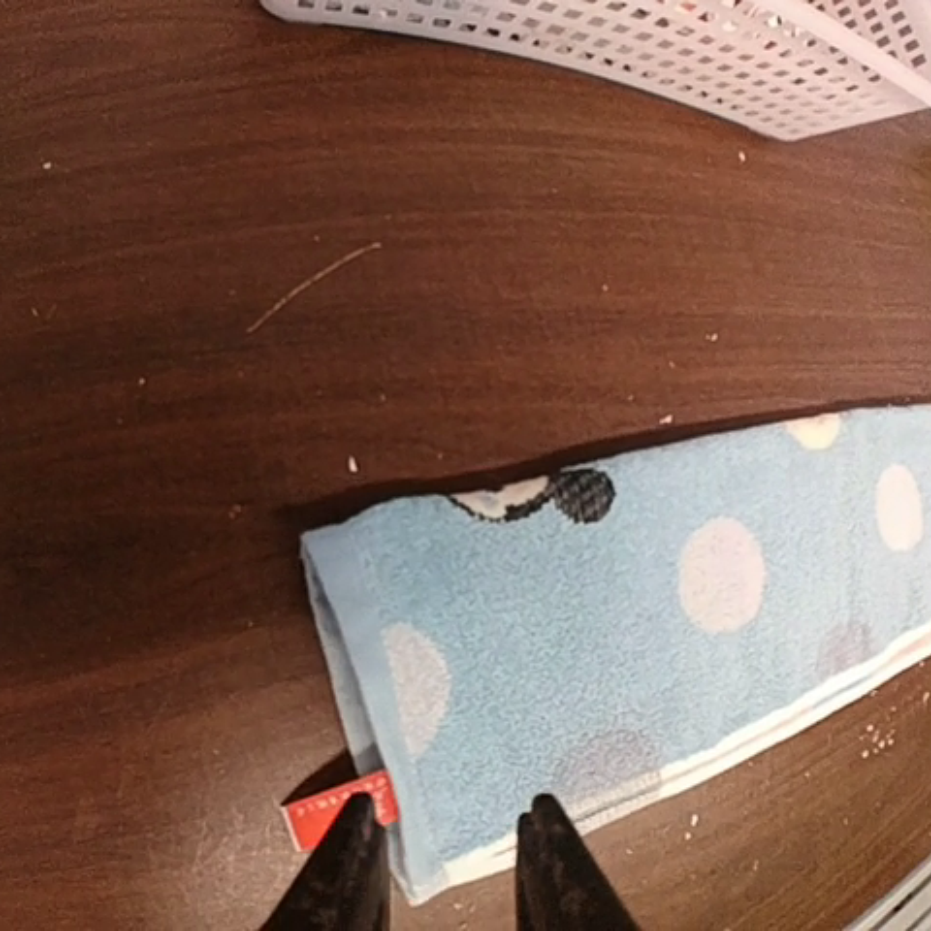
1. Which vertical edge of the frame is not the closest one to the white perforated plastic basket near (792, 68), left or right?
Left.
2. Would the test x < width / 2 evaluate to true for the white perforated plastic basket near (792, 68)?
No.
